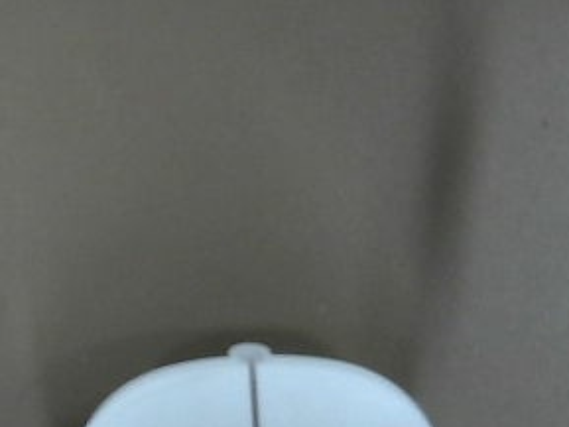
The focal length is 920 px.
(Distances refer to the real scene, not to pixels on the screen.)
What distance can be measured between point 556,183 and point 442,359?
0.03m

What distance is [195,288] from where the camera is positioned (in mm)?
135

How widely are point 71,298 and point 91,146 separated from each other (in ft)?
0.07

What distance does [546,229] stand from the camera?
0.457 ft

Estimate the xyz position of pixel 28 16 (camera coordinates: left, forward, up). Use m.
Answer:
(0.034, 0.122, 0.027)

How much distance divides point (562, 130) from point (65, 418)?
0.08 m

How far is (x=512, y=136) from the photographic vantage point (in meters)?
0.14

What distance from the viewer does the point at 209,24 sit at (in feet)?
0.41

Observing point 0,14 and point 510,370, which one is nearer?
point 0,14

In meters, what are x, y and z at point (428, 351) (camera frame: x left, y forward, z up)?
(-0.022, 0.142, -0.021)

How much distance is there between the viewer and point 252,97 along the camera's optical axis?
129 millimetres

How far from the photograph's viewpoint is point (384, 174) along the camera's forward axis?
0.440 ft

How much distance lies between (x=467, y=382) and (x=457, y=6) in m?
0.06

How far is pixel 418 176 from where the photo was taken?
13.5cm

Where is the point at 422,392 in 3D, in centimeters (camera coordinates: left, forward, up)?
(-2.1, 14.4, -2.8)

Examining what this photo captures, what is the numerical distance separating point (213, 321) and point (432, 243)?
0.03 meters

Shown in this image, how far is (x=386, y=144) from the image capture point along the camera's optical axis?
0.13m

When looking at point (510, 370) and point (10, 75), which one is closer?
point (10, 75)

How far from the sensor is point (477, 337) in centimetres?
14.2
